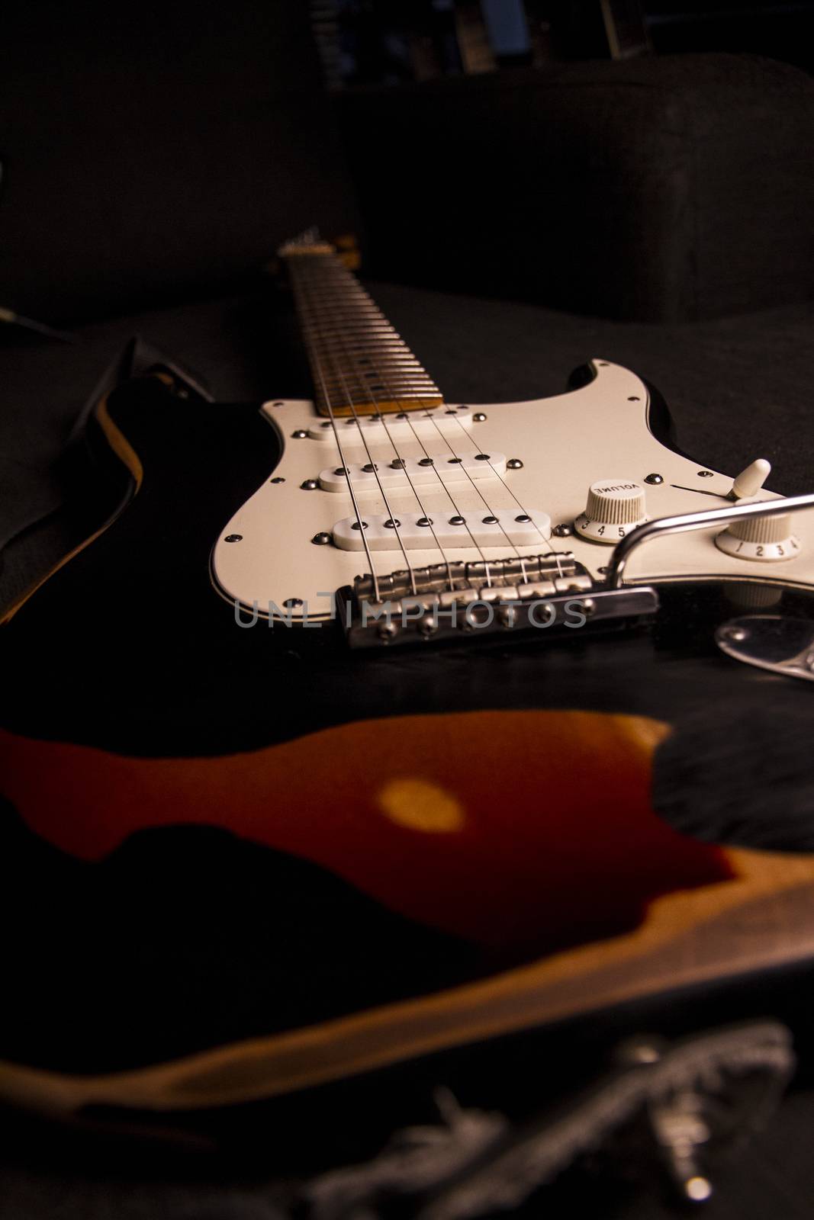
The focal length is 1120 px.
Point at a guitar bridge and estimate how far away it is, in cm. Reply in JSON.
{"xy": [482, 601], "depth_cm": 34.6}
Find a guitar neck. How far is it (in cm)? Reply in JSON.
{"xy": [353, 341], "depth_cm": 60.8}
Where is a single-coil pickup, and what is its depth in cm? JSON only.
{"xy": [443, 530], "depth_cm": 39.1}
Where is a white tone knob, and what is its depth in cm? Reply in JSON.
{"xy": [760, 538], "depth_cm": 35.9}
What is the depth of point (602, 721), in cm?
29.9
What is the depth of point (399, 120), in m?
0.842
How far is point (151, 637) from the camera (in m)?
0.352
